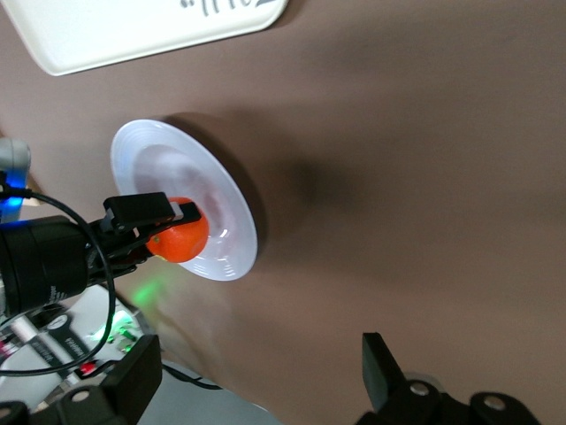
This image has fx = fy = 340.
the surface at (183, 98) depth estimate (millimeters):
352
camera depth of the surface at (324, 239) (millimeters):
357
the surface at (294, 137) camera depth (millimeters):
308
sensor-to-surface at (163, 305) distance (millimeters):
696
the surface at (128, 251) depth estimate (millimeters):
332
viewer distance to the surface at (414, 257) (millimeters):
311
the surface at (242, 76) depth from viewpoint (millimeters):
301
